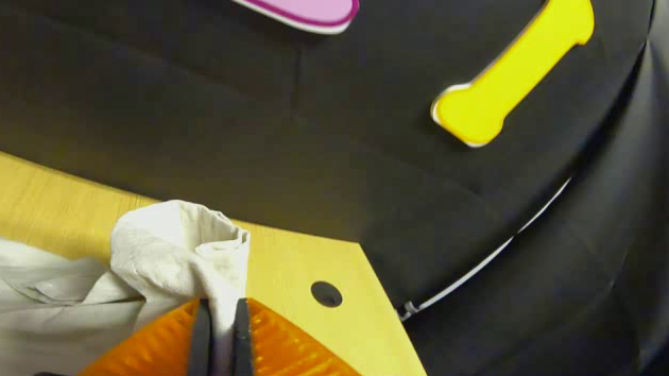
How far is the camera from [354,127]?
0.35 metres

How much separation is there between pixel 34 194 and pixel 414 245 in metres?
0.60

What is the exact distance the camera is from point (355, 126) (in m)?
0.35

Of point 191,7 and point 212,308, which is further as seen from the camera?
point 191,7

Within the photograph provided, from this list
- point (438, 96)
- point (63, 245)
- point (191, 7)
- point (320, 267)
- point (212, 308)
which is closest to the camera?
point (212, 308)

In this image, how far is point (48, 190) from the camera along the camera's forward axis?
29.0 centimetres

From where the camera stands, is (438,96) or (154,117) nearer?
(154,117)

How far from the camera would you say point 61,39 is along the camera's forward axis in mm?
169

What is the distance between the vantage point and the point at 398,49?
0.28 metres

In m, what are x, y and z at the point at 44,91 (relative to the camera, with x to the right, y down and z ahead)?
(-0.241, -0.090, 0.198)

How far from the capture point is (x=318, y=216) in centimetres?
46.6

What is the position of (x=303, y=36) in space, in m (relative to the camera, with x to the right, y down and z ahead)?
(-0.019, -0.136, 0.247)

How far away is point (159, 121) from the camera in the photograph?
0.27m

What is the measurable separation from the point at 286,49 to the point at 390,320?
0.49m

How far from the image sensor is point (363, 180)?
424 millimetres

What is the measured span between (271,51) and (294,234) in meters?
0.33

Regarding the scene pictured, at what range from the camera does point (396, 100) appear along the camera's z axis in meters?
0.33

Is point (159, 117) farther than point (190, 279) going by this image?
Yes

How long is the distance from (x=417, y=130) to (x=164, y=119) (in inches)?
10.68

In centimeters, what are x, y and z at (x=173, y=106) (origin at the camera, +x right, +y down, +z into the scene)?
(-13.5, -7.9, 25.8)

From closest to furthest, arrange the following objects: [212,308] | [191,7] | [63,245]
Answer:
[212,308] → [191,7] → [63,245]

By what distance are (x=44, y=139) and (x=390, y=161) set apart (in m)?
0.39

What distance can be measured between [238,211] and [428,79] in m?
0.28
